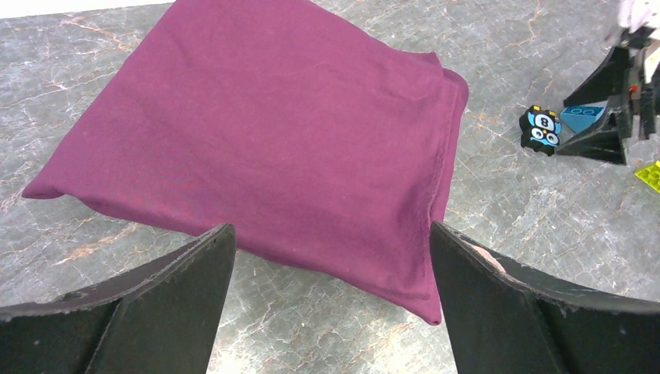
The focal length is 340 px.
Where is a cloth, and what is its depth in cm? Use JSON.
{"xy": [267, 125], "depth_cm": 34.8}
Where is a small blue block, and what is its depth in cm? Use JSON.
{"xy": [581, 116], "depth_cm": 49.2}
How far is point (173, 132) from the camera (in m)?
0.316
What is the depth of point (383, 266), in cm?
29.7
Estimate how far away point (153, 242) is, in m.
0.342
